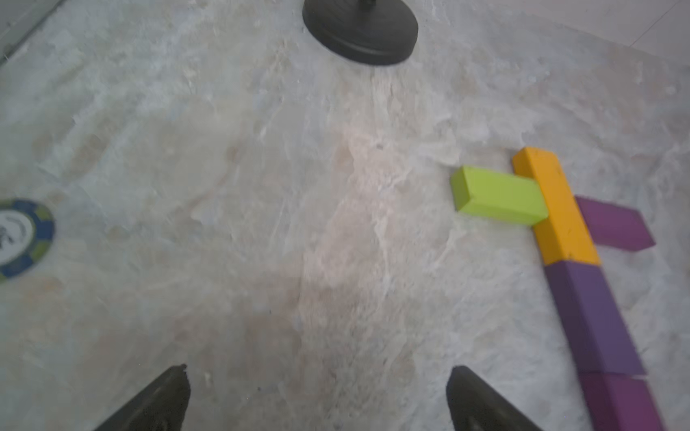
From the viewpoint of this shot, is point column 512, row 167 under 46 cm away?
yes
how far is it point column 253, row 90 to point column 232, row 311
15.4 cm
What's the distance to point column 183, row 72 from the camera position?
19.5 cm
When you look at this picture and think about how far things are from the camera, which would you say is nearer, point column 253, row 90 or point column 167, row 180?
point column 167, row 180
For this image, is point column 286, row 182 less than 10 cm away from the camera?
no
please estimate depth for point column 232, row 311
12.9 cm
